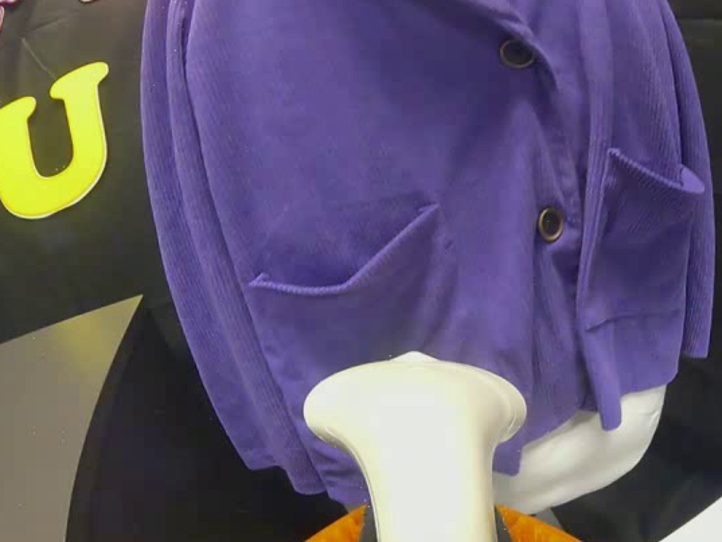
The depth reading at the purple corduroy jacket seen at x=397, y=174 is 10 in.
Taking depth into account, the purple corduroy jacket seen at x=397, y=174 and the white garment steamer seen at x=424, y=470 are 7 in apart.
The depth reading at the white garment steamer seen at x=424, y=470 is 5 in.
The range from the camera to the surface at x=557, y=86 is 9 in.
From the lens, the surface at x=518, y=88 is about 9 in away.
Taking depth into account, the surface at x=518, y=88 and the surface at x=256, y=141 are 6 in apart.
